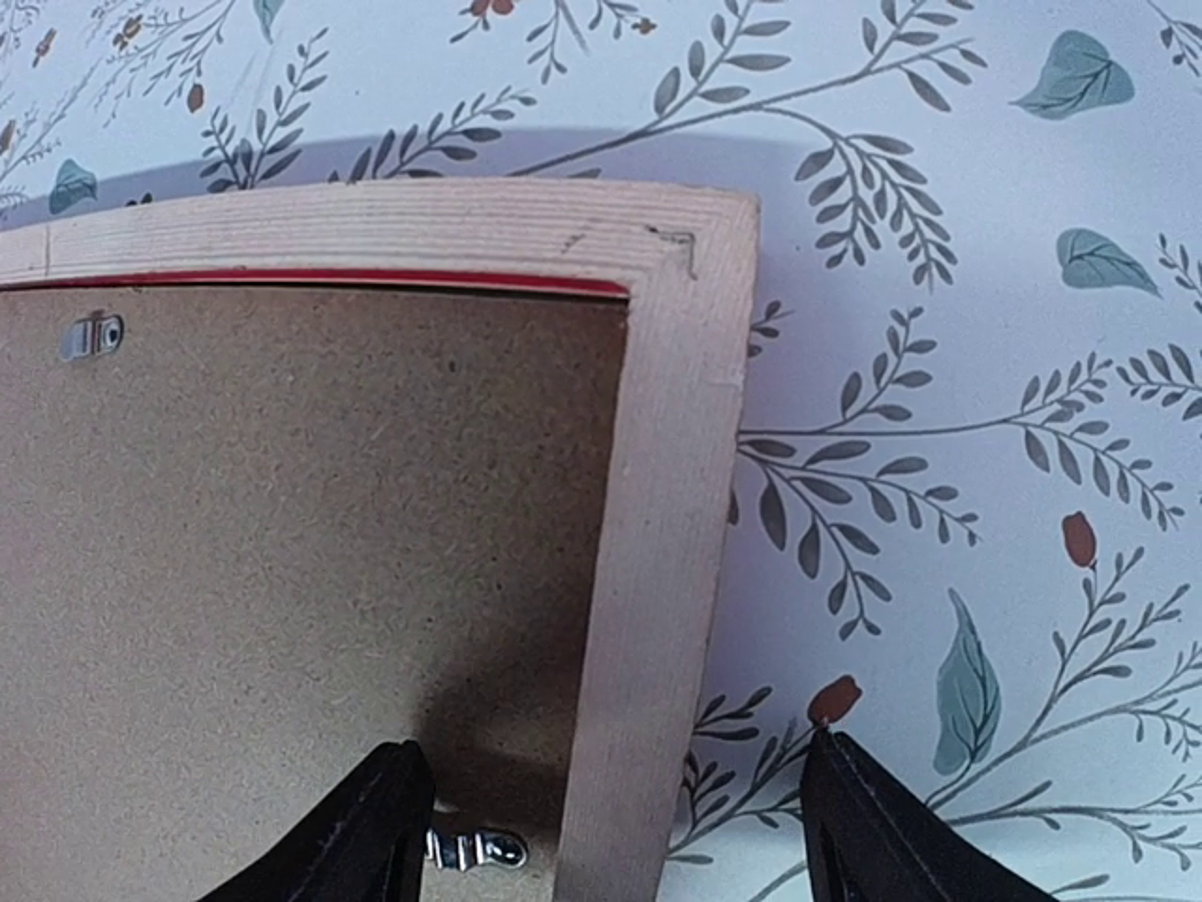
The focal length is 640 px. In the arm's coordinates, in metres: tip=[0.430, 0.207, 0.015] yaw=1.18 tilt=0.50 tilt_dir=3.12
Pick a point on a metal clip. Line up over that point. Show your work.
Metal clip: pixel (485, 846)
Spot straight below the gripper: (613, 776)
Error right in the picture ≈ -0.024 m
Error up in the picture ≈ -0.018 m
Picture right, in the arm's axes = (cos(yaw), sin(yaw)) = (cos(1.18), sin(1.18)) = (0.381, 0.925)
Picture up, in the arm's axes = (-sin(yaw), cos(yaw)) = (-0.925, 0.381)
Move = error right × picture right + error up × picture up = -0.024 × (0.381, 0.925) + (-0.018) × (-0.925, 0.381) = (0.008, -0.029) m
Goal = tip + move = (0.430, 0.207) + (0.008, -0.029) = (0.438, 0.178) m
Length of the move = √(0.008² + (-0.029)²) = 0.030 m
Already lined up (within 0.02 m)? 0.030 ≥ 0.02, so no
